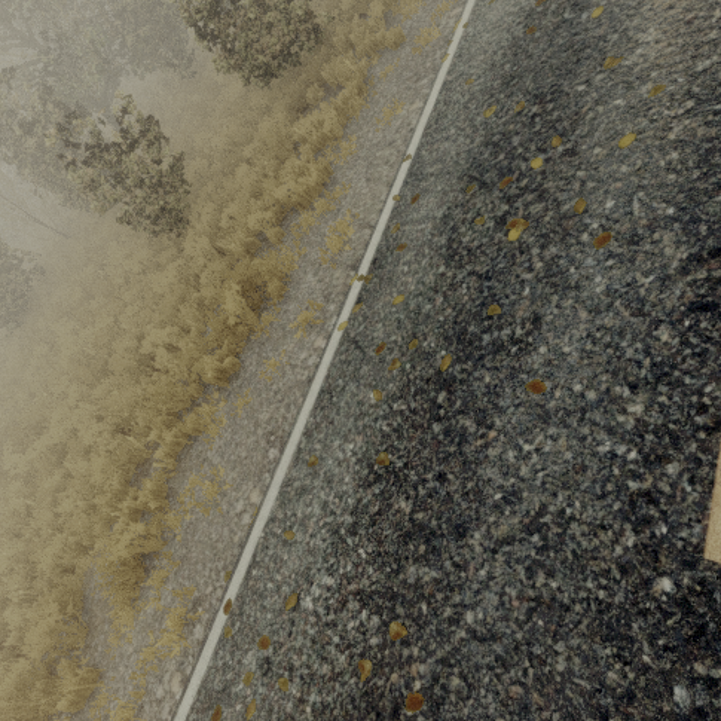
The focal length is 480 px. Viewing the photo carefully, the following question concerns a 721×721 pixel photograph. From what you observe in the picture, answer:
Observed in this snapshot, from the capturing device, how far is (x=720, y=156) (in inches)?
146

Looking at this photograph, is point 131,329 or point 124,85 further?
point 124,85

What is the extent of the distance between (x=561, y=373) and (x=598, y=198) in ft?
5.33

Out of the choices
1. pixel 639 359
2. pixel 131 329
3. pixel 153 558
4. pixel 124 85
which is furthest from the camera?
pixel 124 85

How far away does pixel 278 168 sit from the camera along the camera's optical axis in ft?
30.1

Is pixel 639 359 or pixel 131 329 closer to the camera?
pixel 639 359

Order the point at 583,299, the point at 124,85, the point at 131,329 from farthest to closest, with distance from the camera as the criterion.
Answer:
the point at 124,85 → the point at 131,329 → the point at 583,299

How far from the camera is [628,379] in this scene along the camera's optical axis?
11.0 ft

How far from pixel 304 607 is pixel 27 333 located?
1587 centimetres

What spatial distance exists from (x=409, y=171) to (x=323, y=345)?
8.27 feet

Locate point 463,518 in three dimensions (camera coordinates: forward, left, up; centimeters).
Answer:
(355, -73, -115)

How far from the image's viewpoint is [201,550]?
5442 mm

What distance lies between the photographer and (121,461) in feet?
22.9

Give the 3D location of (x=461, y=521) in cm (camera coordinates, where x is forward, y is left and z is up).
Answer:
(355, -72, -117)

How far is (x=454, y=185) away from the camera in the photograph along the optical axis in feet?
17.9

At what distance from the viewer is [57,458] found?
30.8 ft

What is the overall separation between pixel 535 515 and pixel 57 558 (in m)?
7.36

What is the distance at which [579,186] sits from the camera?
4357mm

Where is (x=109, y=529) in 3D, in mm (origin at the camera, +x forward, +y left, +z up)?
(6859, 3819, -2569)

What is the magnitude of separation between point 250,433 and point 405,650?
10.8ft

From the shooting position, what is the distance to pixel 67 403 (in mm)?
9926

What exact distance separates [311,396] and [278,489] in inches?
42.4

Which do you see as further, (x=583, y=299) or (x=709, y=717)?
(x=583, y=299)
